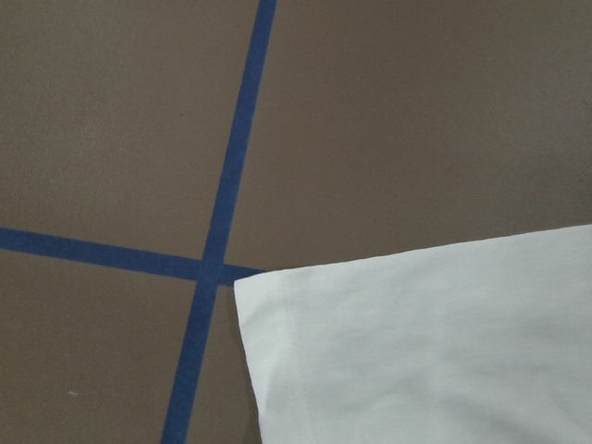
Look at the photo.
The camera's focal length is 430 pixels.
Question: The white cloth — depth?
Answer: About 0.189 metres

